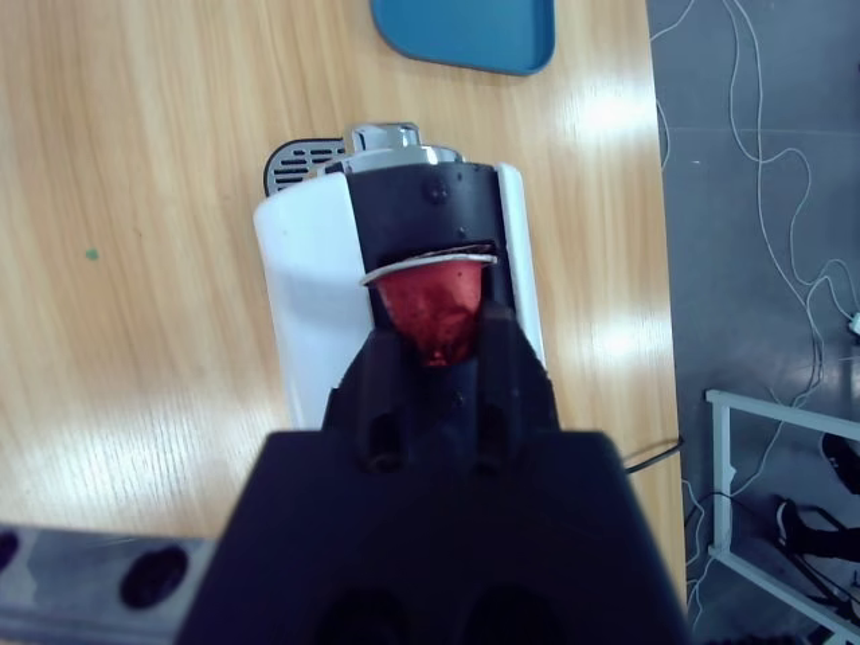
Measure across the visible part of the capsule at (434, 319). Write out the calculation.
Actual size ≈ 2.8 cm
Endpoints: (430, 257), (438, 366)
Size in pixels = √((438 − 430)² + (366 − 257)²) = 109 px
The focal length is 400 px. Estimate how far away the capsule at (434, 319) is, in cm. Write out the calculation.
Depth = focal length × actual size / size in pixels = 400 × 2.8 / 109 = 10.3 cm
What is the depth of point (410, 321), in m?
0.102
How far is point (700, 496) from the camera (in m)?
1.653
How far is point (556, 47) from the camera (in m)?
0.373
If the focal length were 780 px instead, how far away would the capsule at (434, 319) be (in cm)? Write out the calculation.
Depth = focal length × actual size / size in pixels = 780 × 2.8 / 109 = 20.0 cm
